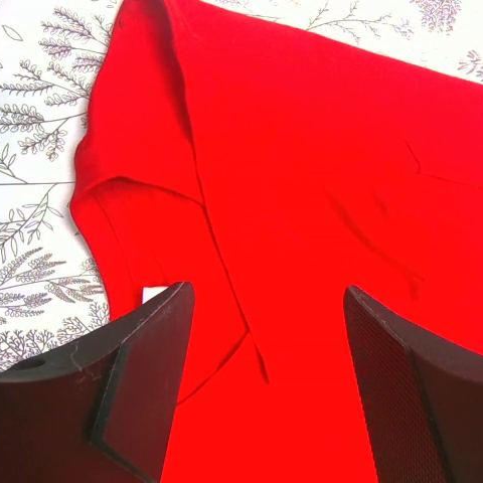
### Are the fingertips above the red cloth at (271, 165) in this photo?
No.

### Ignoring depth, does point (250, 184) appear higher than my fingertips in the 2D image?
Yes.

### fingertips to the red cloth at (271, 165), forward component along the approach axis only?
It's 4.9 inches.

